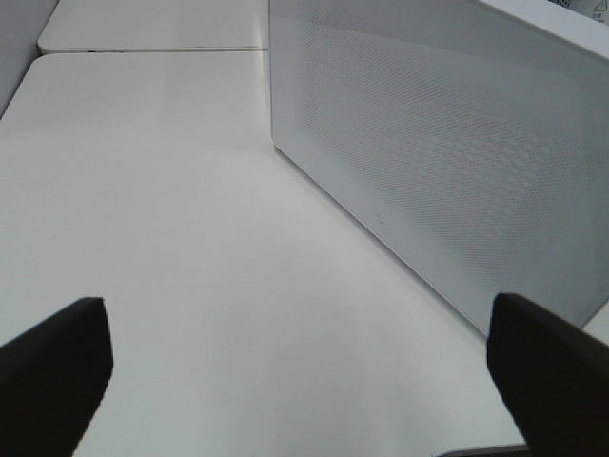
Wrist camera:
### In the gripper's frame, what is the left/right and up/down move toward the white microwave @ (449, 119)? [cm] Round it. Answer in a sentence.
Go 9 centimetres to the right and 2 centimetres up.

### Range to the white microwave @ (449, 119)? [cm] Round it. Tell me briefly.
Depth: 29 centimetres.

